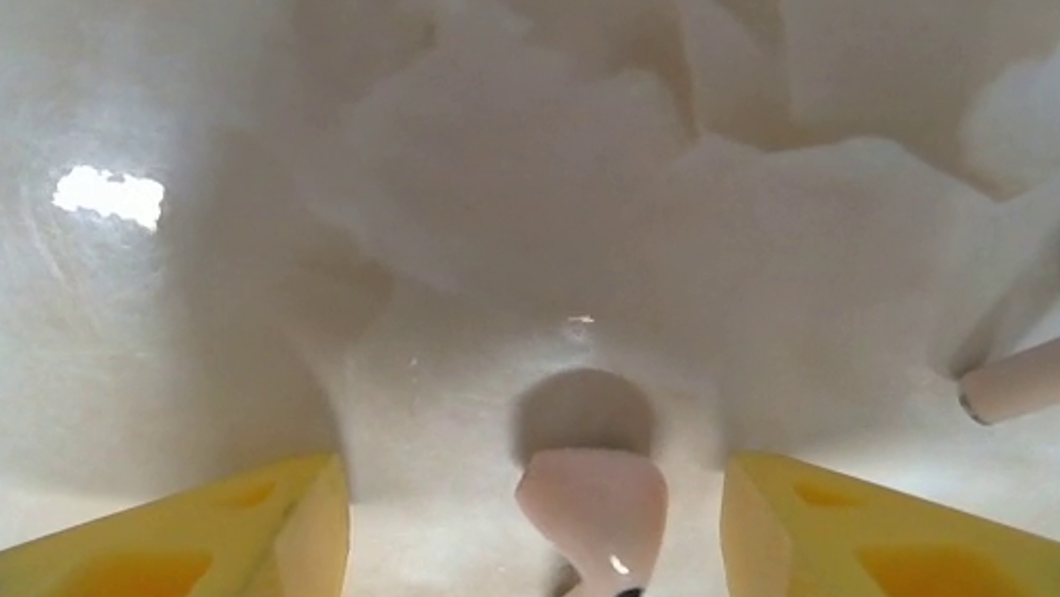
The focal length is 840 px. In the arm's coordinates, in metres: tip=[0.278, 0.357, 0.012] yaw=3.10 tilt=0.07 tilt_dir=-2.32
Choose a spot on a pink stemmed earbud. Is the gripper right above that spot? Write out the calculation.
Pink stemmed earbud: at (595, 530)
Spot straight below the gripper: (537, 492)
Error right in the picture ≈ 0.006 m
Error up in the picture ≈ -0.003 m
Picture right, in the arm's axes = (cos(yaw), sin(yaw)) = (cos(3.10), sin(3.10)) = (-0.999, 0.042)
Picture up, in the arm's axes = (-sin(yaw), cos(yaw)) = (-0.042, -0.999)
Move = error right × picture right + error up × picture up = 0.006 × (-0.999, 0.042) + (-0.003) × (-0.042, -0.999) = (-0.006, 0.003) m
Goal = tip + move = (0.278, 0.357) + (-0.006, 0.003) = (0.272, 0.360) m
Length of the move = √((-0.006)² + 0.003²) = 0.007 m
Lined up (within 0.02 m)? 0.007 < 0.02, so yes
